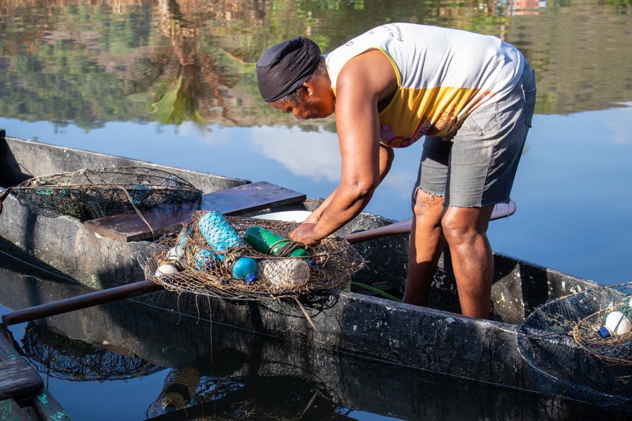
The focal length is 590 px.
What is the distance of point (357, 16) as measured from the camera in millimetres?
16531

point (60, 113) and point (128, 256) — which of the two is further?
point (60, 113)

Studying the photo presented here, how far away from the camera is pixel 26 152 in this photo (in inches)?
215

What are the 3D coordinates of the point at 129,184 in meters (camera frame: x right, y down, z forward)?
(-1.20, -0.17, 3.81)

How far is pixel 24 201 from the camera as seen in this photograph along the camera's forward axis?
13.0ft

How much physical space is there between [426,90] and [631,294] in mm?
1278

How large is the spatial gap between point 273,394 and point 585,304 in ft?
4.85

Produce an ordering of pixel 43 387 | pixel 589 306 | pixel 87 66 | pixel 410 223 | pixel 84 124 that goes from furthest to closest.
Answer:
pixel 87 66 > pixel 84 124 > pixel 410 223 > pixel 589 306 > pixel 43 387

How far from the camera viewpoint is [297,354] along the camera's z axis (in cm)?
300

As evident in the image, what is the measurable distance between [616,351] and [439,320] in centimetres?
67

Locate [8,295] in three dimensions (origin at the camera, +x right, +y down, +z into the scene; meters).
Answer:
(-2.01, 0.56, 3.88)

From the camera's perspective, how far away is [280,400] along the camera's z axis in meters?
2.78

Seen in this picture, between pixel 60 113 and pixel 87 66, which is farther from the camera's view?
pixel 87 66

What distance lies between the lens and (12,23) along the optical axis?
1836 cm

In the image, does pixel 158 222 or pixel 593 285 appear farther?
pixel 158 222

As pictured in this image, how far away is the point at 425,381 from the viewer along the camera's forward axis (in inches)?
106

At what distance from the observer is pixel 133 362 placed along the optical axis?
10.3 feet

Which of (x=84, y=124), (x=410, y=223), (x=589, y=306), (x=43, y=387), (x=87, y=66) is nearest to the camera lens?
(x=43, y=387)

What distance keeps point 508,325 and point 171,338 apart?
185cm

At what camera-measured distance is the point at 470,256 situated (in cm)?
244

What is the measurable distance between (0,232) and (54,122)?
5.06 metres

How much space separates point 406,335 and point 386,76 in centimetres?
115

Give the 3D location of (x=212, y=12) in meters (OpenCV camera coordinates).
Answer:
(-3.41, -6.51, 19.41)
